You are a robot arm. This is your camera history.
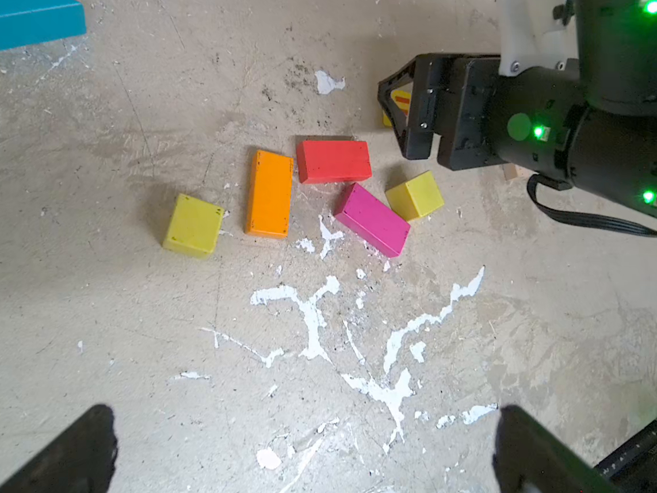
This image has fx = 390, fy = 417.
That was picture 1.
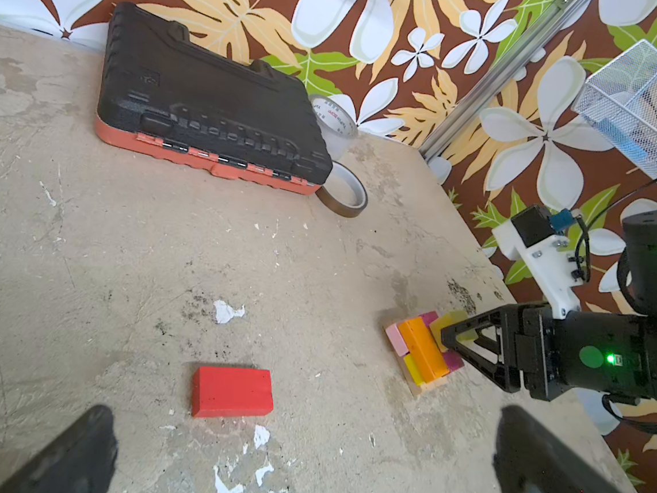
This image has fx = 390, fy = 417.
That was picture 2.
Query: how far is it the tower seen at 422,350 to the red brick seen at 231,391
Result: About 20.1cm.
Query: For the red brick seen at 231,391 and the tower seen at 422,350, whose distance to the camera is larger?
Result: The tower.
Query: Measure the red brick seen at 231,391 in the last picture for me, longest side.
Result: About 6.2cm.
